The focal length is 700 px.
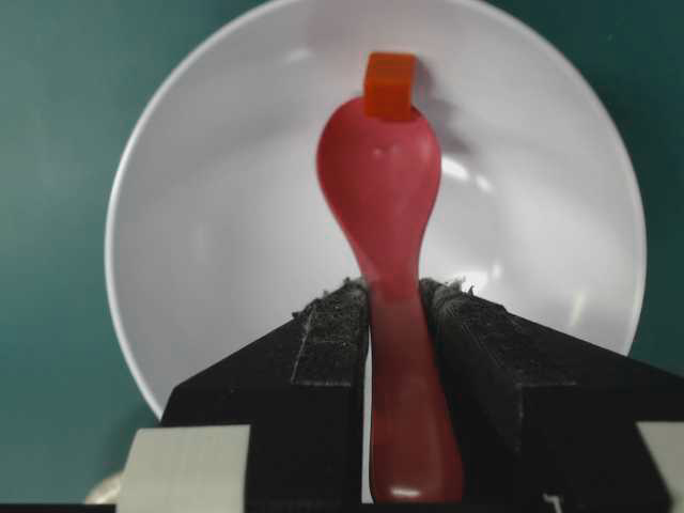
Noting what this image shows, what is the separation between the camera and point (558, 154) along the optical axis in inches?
8.03

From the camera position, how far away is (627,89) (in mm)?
245

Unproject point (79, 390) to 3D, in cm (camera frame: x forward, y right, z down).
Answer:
(27.5, -10.2, 4.9)

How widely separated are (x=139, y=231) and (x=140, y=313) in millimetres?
24

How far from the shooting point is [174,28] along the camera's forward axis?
25.9 cm

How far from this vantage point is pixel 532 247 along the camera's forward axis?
223 mm

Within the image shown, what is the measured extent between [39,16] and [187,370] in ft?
0.500

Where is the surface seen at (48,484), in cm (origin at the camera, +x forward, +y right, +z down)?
(28.0, -11.7, 8.8)

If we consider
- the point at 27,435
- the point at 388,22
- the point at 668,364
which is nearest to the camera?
the point at 388,22

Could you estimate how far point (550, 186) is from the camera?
211mm

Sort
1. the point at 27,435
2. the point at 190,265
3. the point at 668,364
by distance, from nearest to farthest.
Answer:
the point at 190,265 < the point at 668,364 < the point at 27,435

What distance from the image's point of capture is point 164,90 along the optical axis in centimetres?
19.7

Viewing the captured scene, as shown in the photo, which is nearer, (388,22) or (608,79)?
(388,22)

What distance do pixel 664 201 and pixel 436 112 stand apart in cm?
9.0

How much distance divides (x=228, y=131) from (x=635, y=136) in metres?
0.143

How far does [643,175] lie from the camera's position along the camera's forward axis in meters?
0.247

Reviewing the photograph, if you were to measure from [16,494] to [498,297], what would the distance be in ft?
0.680

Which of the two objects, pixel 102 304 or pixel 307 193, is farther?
pixel 102 304

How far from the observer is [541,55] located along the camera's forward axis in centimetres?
18.6

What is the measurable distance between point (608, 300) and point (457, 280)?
0.059 m

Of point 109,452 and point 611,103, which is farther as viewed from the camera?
point 109,452

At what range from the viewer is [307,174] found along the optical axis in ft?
0.798

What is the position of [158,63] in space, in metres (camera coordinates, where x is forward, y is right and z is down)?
(0.261, -0.067, -0.077)
